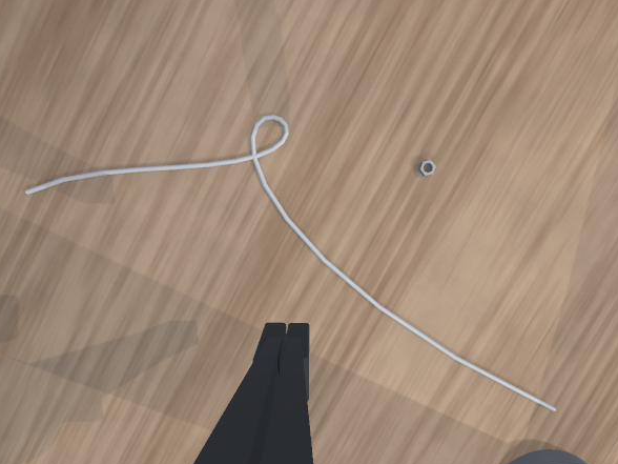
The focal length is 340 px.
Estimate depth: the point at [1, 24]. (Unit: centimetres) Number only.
22.5
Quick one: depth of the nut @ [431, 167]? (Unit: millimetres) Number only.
232
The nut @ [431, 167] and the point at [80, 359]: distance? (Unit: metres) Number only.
0.285
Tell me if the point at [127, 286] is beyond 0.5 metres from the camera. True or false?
False.
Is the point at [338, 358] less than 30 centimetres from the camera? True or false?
True.
